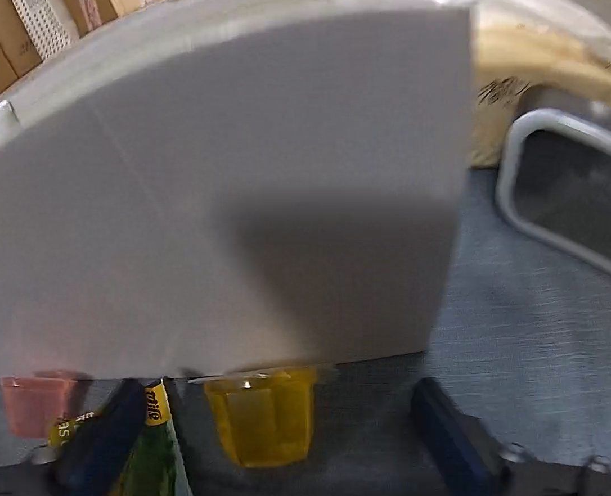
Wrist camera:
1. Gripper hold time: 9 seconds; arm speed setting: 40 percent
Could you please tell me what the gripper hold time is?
The gripper hold time is 9 seconds.
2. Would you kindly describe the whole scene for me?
A large, plain grey panel fills much of the view, standing over a dark bluish-grey fabric-like surface. Along the bottom are a small reddish cup, a green and yellow packet and a translucent yellow cup, with dark gripper fingers at the edge. On the right is a blurry dark object with a light grey rim, and some brown items appear in the background.
3. closer to camera: the surface at (245, 2) or the surface at (440, 364)?
It's the surface at (440, 364).
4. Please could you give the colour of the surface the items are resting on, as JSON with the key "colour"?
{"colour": "dark bluish-grey"}
5. The yellow jelly cup at (262, 416) vs the surface at (480, 482), which is nearer the lens?
The surface at (480, 482) is closer to the camera.
6. Check: the surface at (136, 269) nearer than 0.03 meters to camera? True or false?
false
7. What's the distance to the point at (198, 190) from the camera position?
Looks like 0.065 meters.
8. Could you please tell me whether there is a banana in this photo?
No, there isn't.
